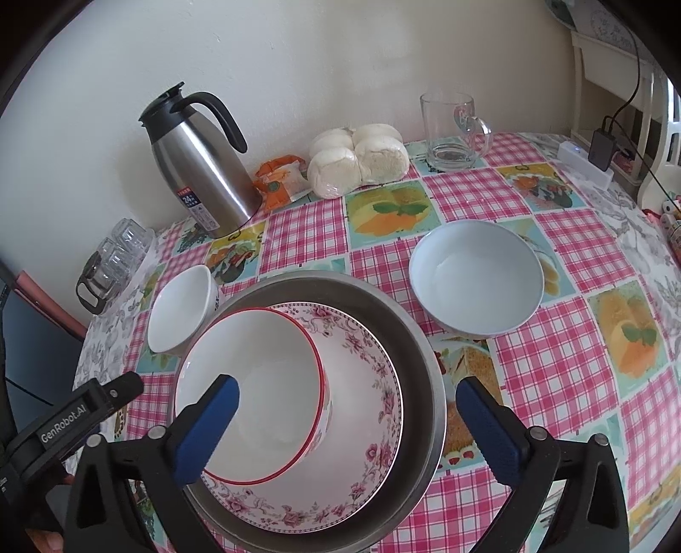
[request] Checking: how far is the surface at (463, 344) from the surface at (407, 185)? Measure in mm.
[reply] Close to 244 mm.
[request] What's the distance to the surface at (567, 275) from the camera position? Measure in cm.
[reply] Roughly 20.6 cm from the viewpoint.
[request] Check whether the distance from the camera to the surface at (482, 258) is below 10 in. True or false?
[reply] True.
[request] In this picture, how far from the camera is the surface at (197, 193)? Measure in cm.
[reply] 33.5 cm.
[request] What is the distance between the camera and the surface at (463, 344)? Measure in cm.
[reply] It's 21.2 cm away.
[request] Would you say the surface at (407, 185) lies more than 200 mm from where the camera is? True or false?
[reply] True.
